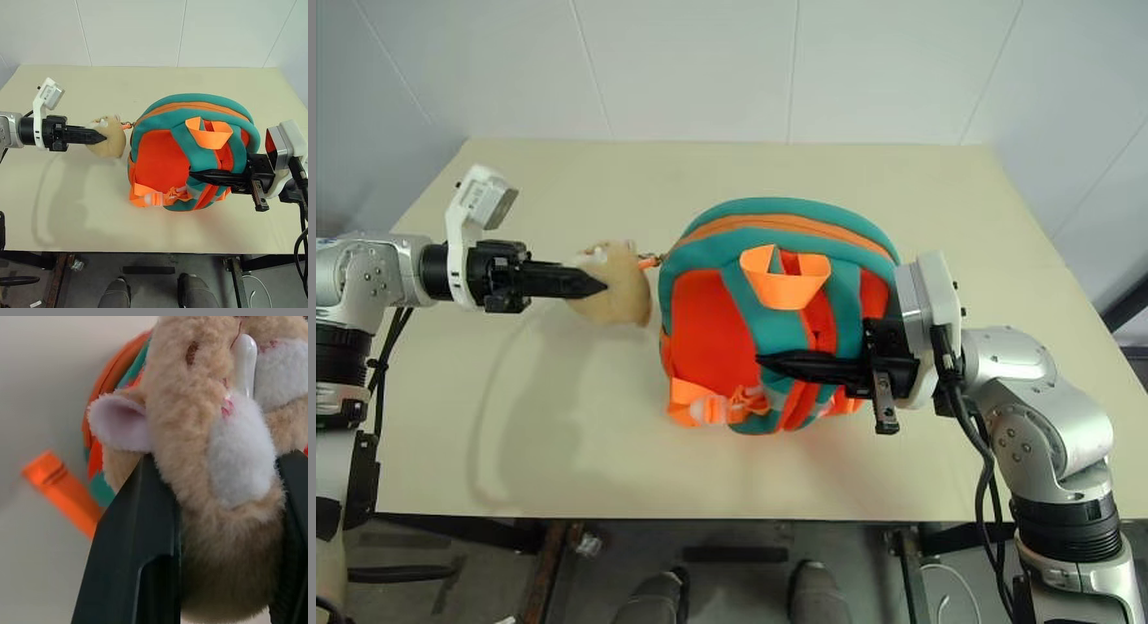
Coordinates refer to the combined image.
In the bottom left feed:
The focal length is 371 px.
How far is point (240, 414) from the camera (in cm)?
7.1
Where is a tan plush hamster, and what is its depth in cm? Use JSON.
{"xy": [218, 406], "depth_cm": 7.0}
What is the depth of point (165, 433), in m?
0.069
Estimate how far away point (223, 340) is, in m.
0.079
